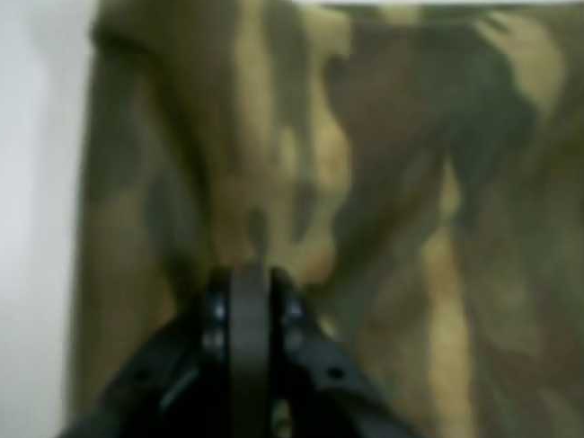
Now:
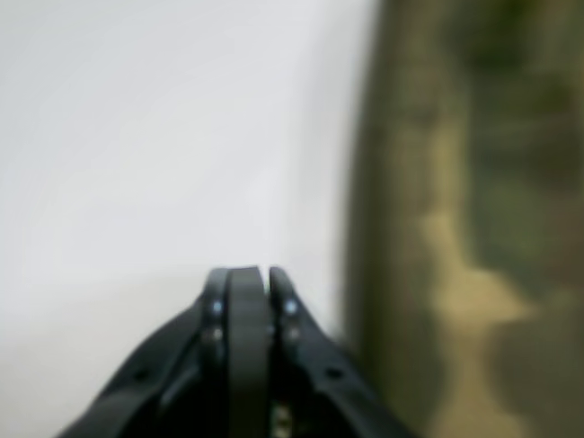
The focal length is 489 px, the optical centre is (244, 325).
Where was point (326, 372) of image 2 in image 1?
on the gripper
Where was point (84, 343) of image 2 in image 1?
out of view
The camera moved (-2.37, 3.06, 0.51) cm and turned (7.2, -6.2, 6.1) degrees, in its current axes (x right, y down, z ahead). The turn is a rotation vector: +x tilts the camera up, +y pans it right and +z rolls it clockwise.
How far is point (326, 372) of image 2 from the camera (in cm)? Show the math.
Same point in image 1: it moves with the camera, so can't triangulate
Estimated depth ≈ 8.7 cm
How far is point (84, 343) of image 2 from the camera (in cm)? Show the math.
Same point in image 1: out of view, so can't triangulate
Estimated depth ≈ 12.5 cm
